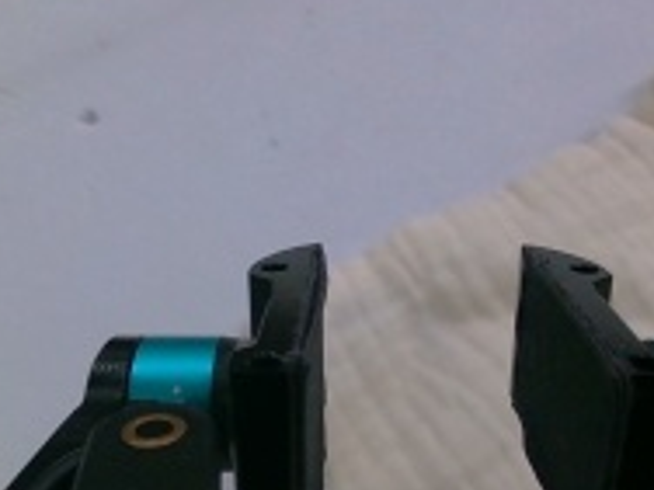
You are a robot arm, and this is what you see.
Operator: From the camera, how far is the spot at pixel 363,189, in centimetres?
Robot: The estimated depth of the spot at pixel 363,189 from the camera is 22.0cm.
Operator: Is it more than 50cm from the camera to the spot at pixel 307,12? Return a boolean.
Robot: False
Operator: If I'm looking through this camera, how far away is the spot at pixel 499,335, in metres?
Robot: From the viewpoint of this photo, the spot at pixel 499,335 is 0.192m away.
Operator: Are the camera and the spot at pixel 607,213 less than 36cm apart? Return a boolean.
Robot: True
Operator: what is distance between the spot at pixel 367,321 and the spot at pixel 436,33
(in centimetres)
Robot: The distance of the spot at pixel 367,321 from the spot at pixel 436,33 is about 11.6cm.
